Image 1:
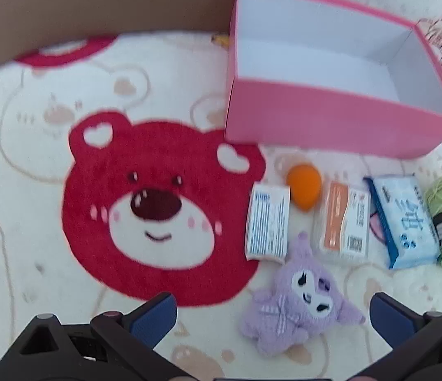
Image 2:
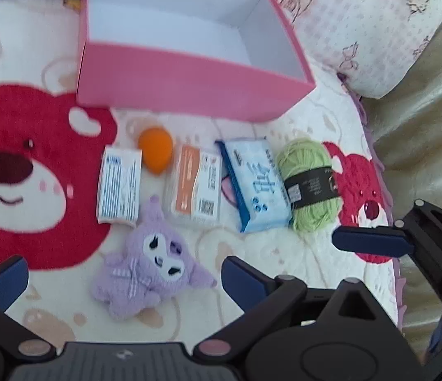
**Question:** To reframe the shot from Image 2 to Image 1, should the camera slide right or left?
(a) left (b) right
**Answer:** a

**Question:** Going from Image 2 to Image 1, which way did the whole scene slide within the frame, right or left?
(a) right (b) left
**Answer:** a

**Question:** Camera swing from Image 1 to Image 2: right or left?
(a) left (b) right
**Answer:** b

